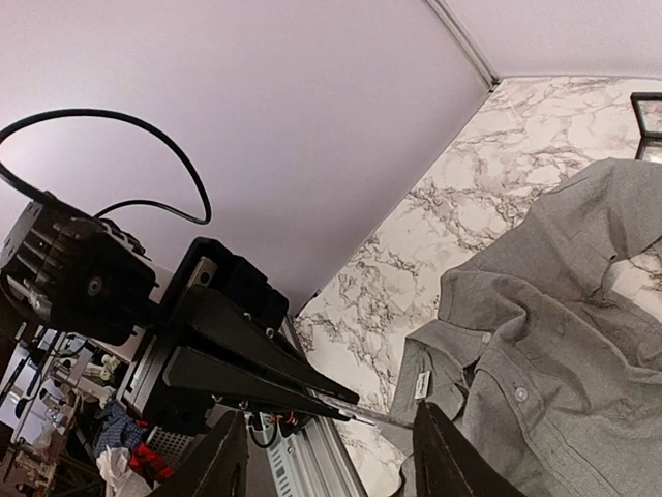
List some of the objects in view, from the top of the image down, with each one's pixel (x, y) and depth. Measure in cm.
- gray shirt: [554, 377], 25.3 cm
- red cloth: [145, 462], 57.7 cm
- white cloth: [121, 480], 56.4 cm

